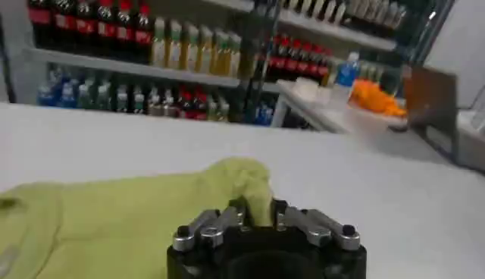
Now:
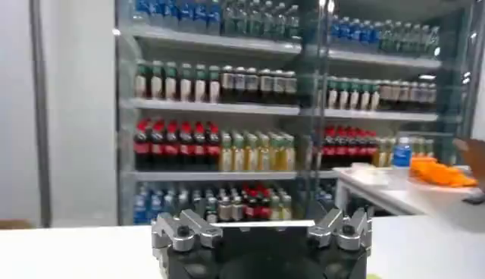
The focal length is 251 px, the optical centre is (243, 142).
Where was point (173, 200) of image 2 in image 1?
[91, 91]
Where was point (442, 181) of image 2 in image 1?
[377, 108]
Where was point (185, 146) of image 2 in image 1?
[103, 25]
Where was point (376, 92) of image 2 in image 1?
[343, 3]
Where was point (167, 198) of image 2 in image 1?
[82, 88]
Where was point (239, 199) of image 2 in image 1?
[171, 100]
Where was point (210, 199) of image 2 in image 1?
[136, 96]
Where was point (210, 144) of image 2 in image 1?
[137, 28]
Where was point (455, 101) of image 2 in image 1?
[418, 33]
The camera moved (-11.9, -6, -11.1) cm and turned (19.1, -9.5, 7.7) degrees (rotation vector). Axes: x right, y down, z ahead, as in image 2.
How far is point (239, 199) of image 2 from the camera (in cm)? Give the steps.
Same point in image 1: (171, 100)
Lens distortion: small
With the camera's turn undone = (171, 100) rotated by (-19.1, 9.5, -7.7) degrees = (215, 191)
Parallax in x = 215 - 239 = -24 px
Pixels from centre = 215 - 243 = -28 px
Depth = (focal length × move right - pixels from centre × move ahead) / parallax = (251 × (-11.9) - (-28) × (-11.1)) / (-24) = (-2986.9 - 310.8) / (-24) = -3297.7 / (-24) = 137.4 cm
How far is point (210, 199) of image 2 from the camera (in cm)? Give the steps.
Same point in image 1: (136, 96)
Lens distortion: small
With the camera's turn undone = (136, 96) rotated by (-19.1, 9.5, -7.7) degrees = (183, 192)
Parallax in x = 183 - 210 = -27 px
Pixels from centre = 183 - 243 = -60 px
Depth = (focal length × move right - pixels from centre × move ahead) / parallax = (251 × (-11.9) - (-60) × (-11.1)) / (-27) = (-2986.9 - 666) / (-27) = -3652.9 / (-27) = 135.3 cm
